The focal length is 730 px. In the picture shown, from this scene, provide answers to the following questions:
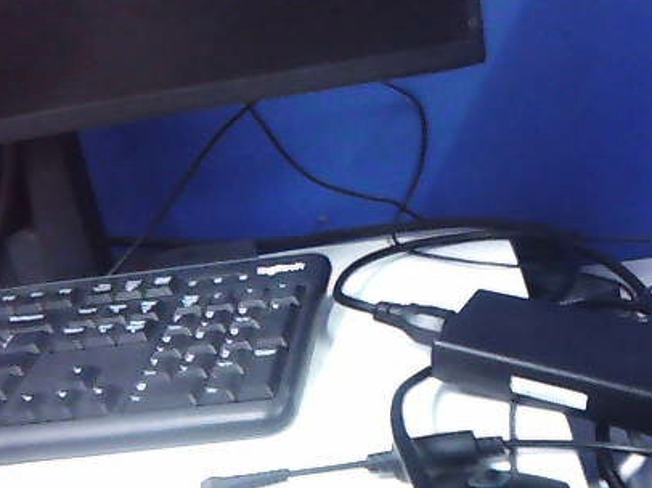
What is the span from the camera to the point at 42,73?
1.386 feet

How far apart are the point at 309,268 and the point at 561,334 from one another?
168 mm

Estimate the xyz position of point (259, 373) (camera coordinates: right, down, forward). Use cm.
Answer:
(-3.3, 6.4, 36.4)

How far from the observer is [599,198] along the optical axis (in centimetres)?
56.9

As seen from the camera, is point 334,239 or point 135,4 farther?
point 334,239

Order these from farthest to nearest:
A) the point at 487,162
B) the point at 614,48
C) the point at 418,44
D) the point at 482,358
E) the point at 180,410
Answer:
1. the point at 487,162
2. the point at 614,48
3. the point at 418,44
4. the point at 180,410
5. the point at 482,358

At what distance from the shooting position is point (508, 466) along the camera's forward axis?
11.29 inches

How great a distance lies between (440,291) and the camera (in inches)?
18.06

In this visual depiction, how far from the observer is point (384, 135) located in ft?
1.863

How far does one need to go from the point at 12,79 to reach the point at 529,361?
0.315 m

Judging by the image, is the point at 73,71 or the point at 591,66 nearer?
the point at 73,71

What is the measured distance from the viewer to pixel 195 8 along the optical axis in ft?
1.312

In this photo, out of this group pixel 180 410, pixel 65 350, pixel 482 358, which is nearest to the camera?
pixel 482 358

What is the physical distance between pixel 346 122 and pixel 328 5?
0.179 m

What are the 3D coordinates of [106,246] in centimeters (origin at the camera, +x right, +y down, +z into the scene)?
(-15.3, 0.3, 53.7)

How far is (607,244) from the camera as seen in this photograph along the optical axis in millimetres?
583

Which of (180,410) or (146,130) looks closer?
(180,410)

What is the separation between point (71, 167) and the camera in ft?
1.645

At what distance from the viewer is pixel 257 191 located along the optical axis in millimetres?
596

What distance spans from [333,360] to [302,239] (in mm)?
210

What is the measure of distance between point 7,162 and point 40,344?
124 mm

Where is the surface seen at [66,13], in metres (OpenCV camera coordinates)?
(-0.134, -0.119, 0.409)

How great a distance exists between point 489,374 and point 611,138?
30.1 centimetres
